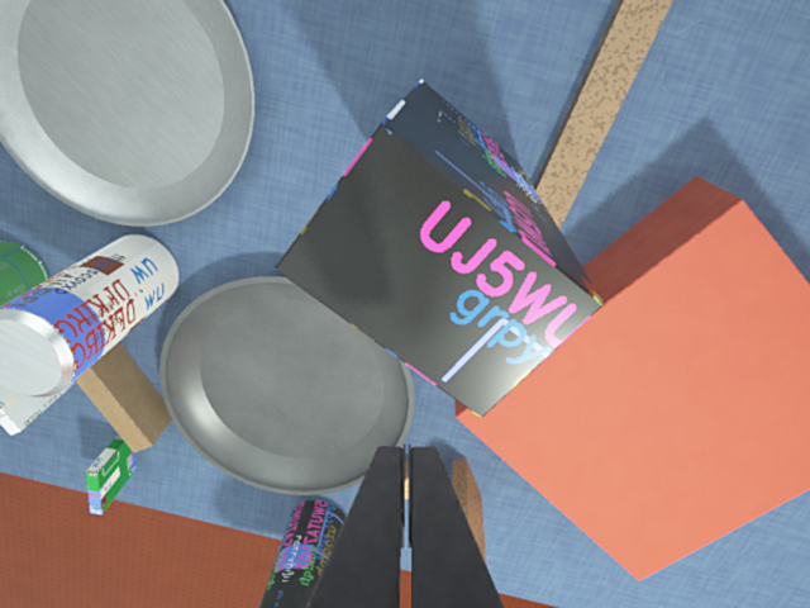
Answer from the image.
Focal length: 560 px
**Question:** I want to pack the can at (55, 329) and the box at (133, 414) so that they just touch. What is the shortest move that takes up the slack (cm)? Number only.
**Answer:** 3.7

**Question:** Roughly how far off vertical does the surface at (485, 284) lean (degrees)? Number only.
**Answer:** 90

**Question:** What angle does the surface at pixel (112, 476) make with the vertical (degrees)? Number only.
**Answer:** 0

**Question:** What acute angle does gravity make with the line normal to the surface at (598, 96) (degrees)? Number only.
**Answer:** 0

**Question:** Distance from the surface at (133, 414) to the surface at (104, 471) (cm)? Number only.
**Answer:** 5.8

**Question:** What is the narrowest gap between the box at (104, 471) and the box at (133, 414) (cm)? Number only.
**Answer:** 2.6

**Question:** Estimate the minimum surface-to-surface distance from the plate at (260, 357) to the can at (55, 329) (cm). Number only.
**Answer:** 1.5

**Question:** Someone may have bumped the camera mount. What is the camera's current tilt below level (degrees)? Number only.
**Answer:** 65

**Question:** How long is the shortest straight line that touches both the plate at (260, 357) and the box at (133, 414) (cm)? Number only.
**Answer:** 1.2

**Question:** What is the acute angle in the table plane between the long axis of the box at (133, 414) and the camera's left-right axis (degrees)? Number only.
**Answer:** 64

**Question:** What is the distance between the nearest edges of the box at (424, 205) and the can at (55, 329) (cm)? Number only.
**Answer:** 16.4

